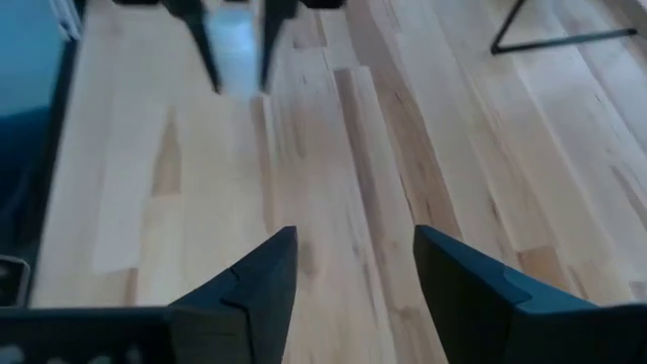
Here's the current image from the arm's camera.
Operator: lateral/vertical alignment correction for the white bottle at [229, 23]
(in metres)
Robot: left 0.079 m / up 0.079 m
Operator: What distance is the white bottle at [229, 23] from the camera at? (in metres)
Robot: 0.220 m
